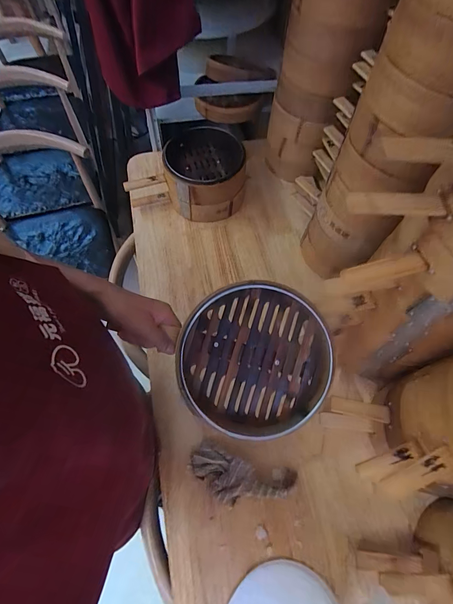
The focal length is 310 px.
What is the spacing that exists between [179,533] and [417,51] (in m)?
0.751

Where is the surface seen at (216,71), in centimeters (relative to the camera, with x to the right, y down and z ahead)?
(-2.7, -61.4, 82.7)

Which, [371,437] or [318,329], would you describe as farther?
[371,437]

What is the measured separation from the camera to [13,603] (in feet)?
0.472

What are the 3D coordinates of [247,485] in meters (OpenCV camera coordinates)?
(0.034, 0.301, 0.510)

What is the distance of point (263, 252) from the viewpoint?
75.2 cm

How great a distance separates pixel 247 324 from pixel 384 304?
21.5 cm

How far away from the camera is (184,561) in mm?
492

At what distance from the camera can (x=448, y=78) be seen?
0.358 meters

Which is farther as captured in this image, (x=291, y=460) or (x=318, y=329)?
(x=291, y=460)

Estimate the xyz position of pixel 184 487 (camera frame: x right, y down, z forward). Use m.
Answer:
(-0.072, 0.318, 0.532)

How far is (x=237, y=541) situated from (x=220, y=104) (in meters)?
0.971

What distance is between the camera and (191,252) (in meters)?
0.738

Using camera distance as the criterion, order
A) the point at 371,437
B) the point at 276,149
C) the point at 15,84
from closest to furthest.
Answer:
1. the point at 371,437
2. the point at 276,149
3. the point at 15,84

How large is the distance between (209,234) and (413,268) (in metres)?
0.497

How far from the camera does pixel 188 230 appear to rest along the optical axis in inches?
29.85

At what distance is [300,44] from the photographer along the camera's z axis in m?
0.617

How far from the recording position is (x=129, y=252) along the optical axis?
2.597 ft

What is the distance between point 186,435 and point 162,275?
35.5cm

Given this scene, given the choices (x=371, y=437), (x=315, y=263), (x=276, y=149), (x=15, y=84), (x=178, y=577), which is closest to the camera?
(x=178, y=577)

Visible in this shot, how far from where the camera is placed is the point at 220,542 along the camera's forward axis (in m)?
0.498

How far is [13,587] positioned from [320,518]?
50.0cm
